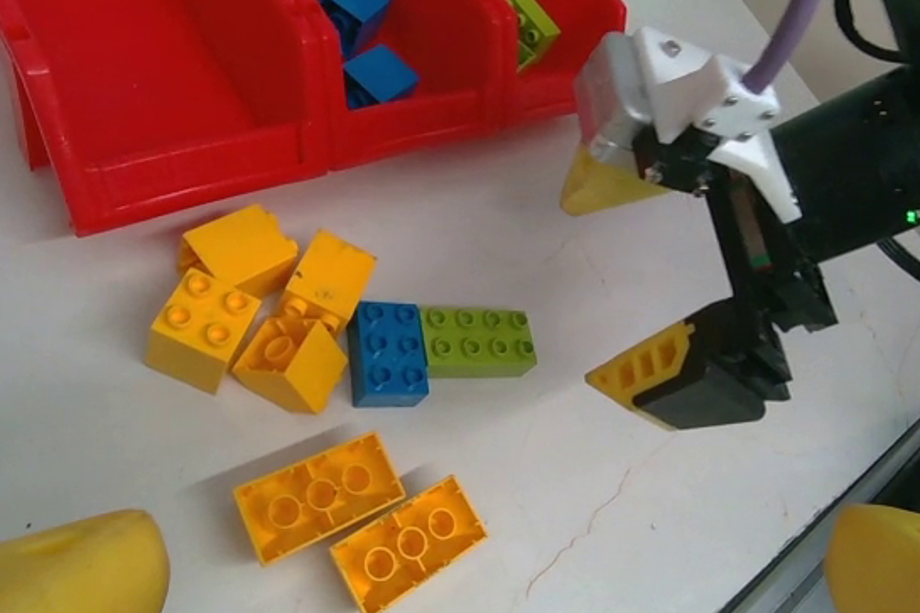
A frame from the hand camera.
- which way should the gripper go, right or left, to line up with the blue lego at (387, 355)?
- left
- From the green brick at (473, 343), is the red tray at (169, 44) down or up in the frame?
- up
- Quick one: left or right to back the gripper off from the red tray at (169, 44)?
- right
